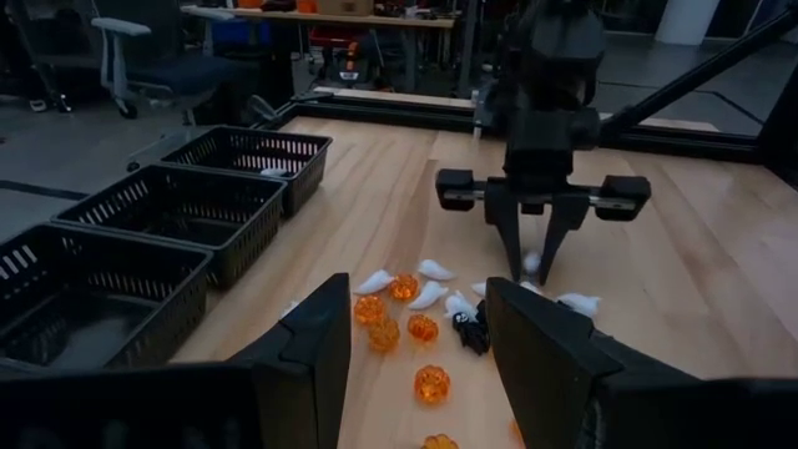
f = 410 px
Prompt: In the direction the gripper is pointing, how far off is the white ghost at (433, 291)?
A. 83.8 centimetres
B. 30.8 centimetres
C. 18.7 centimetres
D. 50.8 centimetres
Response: C.

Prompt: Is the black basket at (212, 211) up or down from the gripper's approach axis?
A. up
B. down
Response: B.

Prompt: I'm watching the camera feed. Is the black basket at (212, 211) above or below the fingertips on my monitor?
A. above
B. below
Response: A.

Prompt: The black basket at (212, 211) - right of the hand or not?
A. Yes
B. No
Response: B.

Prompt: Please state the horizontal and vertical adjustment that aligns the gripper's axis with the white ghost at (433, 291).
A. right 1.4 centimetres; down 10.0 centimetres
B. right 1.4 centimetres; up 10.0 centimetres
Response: A.

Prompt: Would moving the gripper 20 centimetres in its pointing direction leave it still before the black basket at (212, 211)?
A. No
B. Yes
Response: B.

